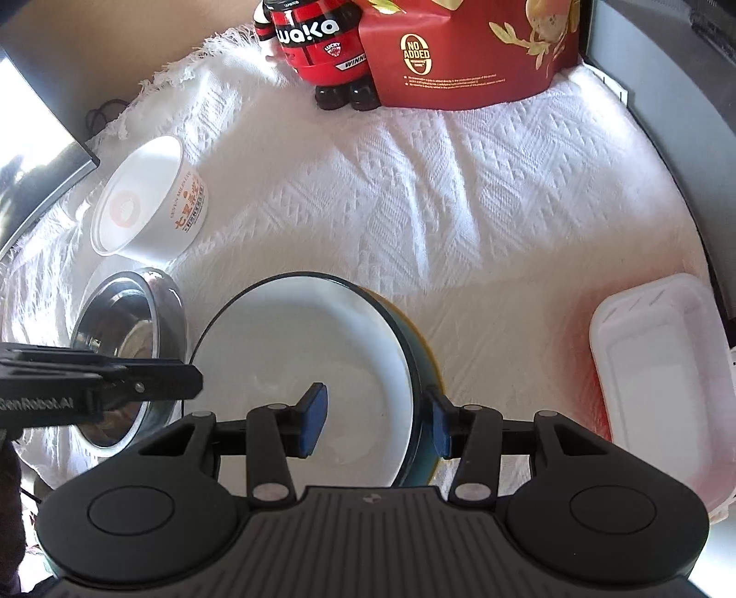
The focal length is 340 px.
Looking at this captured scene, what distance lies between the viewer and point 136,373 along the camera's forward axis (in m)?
0.161

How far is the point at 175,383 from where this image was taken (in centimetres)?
17.2

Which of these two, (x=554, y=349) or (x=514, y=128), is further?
(x=514, y=128)

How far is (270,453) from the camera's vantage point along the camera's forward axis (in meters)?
0.070

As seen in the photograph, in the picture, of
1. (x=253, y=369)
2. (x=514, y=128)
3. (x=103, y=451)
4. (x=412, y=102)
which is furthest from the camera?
(x=412, y=102)

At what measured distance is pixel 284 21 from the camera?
0.216 metres

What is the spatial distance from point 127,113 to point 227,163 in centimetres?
20.1

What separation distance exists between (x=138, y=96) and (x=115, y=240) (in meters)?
0.229

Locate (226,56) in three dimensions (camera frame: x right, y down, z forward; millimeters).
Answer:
(-183, -318, 314)

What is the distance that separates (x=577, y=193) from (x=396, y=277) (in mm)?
171

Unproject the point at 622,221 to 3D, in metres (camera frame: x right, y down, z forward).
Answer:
(0.205, -0.074, 0.221)

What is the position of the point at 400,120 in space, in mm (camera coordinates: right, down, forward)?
(28, -191, 308)

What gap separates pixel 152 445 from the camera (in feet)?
0.220

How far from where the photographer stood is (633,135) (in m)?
0.206

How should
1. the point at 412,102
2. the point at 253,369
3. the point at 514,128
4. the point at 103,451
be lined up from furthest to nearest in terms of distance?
the point at 412,102
the point at 514,128
the point at 103,451
the point at 253,369

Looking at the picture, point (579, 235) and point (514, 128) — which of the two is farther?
point (514, 128)

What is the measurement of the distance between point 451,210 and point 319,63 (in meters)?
0.187

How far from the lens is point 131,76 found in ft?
1.056

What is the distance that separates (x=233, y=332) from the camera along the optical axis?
151 millimetres

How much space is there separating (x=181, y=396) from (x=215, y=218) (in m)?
0.219

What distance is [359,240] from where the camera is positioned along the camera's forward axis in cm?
27.6

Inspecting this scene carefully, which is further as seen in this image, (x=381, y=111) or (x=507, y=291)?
(x=381, y=111)

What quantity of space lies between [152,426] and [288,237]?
19.5 cm
